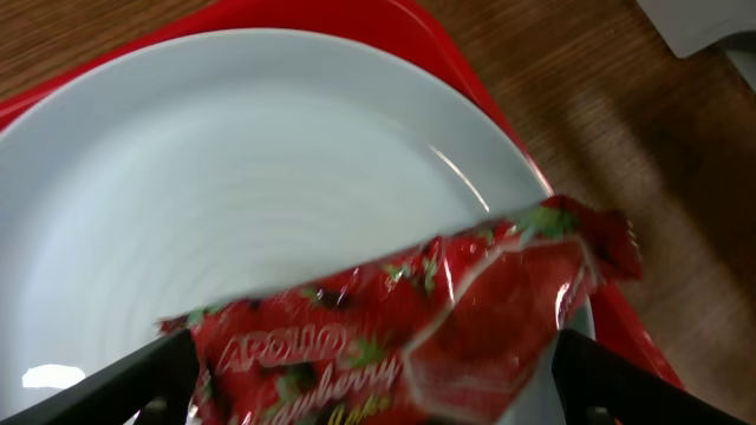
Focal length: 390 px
(1) What's the planar correction from the current tool axis to the red tray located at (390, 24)?
Solution: 0.5 cm to the right / 7.3 cm up
(2) what depth is the red tray at
Solution: about 13.7 cm
